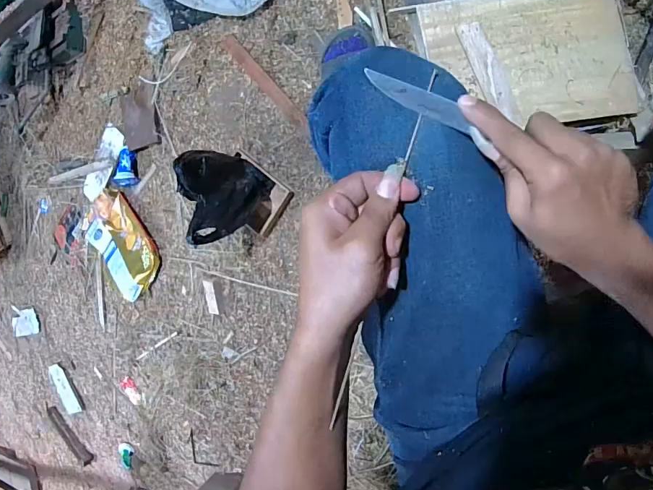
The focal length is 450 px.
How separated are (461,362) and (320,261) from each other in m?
0.158

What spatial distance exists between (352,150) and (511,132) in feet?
0.404

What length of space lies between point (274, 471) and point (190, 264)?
0.772 meters

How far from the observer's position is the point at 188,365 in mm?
1060

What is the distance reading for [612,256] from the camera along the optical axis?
26.5 cm

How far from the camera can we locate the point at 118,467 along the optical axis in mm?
1261

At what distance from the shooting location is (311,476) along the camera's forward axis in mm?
331

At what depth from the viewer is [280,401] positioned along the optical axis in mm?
327

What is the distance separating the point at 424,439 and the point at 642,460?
21.9cm

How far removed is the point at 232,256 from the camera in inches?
38.48

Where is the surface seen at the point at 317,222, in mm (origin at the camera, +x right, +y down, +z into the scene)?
(-6, -15, 307)

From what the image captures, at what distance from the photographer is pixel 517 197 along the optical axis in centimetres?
29.3

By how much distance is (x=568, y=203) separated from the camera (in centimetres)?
25.9

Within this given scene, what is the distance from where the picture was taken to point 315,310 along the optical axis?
0.306 metres

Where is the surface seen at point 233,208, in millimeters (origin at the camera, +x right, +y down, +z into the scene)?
(-171, -65, 800)

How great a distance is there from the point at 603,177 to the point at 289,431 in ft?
0.973

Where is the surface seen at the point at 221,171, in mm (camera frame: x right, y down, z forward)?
(-197, -134, 805)
